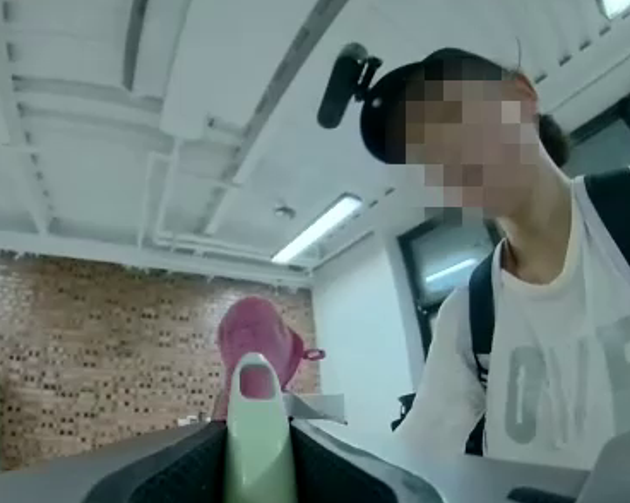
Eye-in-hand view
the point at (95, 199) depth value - 194.6 centimeters
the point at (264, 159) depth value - 211.2 centimeters
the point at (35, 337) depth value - 141.5 centimeters
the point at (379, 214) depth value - 291.7 centimeters
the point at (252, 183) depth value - 231.6 centimeters
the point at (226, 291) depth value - 294.9 centimeters
